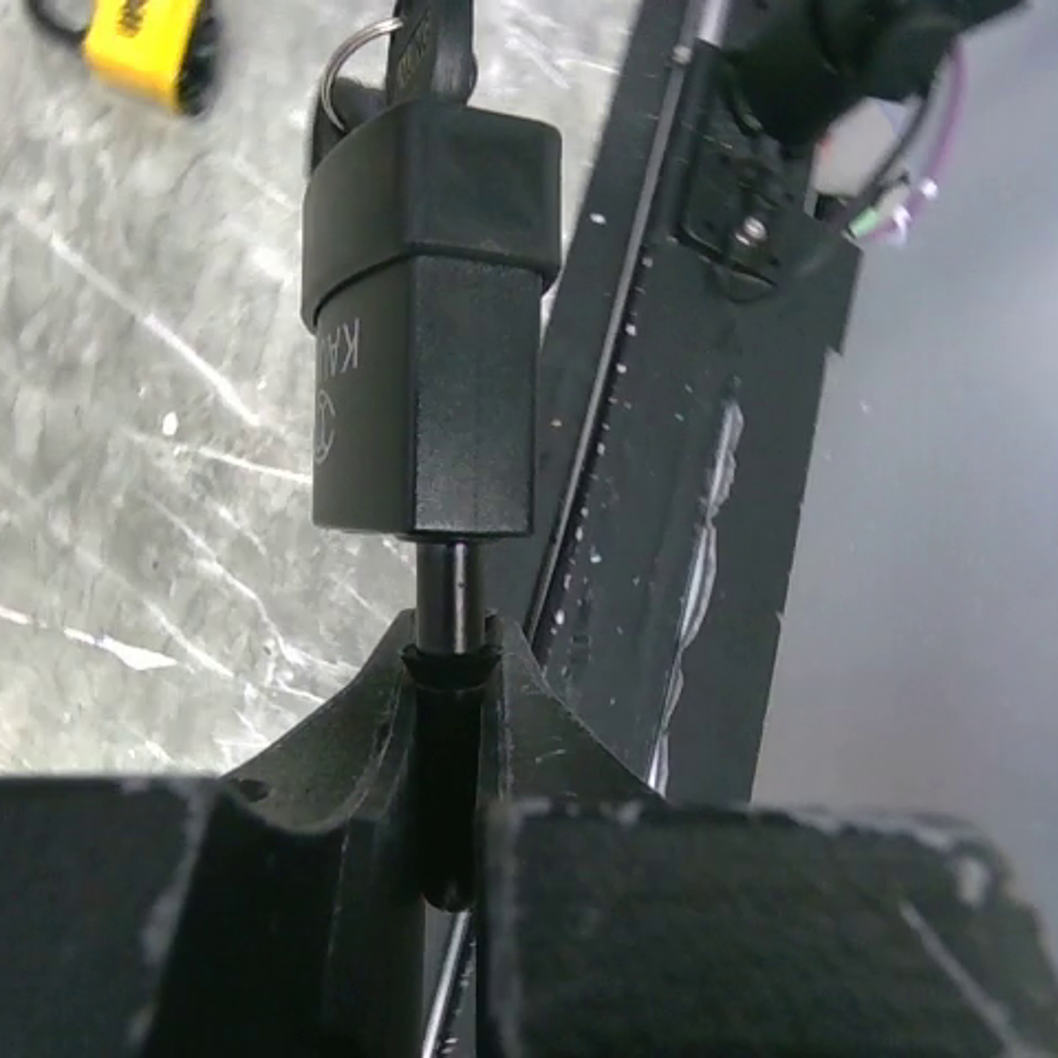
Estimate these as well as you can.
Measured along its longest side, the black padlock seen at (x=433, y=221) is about 48 millimeters.
